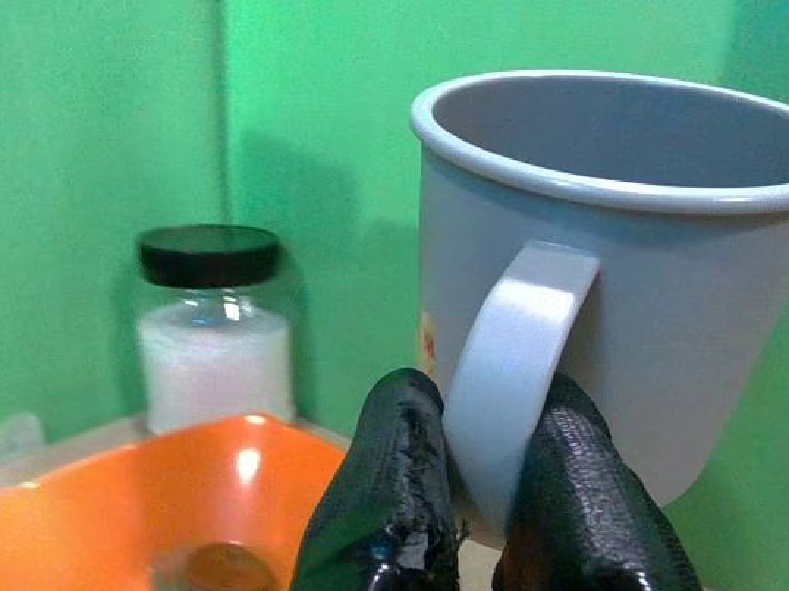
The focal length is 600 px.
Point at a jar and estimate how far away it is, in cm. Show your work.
Location: (213, 348)
Endpoints: (138, 332), (285, 319)
Size in pixels = sqrt((285 - 138)^2 + (332 - 319)^2) = 148 px
True size: about 10.2 cm
Depth = focal length * true size / size in pixels = 600 * 10.2 / 148 = 41.4 cm
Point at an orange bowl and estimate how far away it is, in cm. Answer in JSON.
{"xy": [112, 512], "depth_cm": 31.3}
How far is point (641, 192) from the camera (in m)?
0.08
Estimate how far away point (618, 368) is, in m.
0.09
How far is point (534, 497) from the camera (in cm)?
6.8
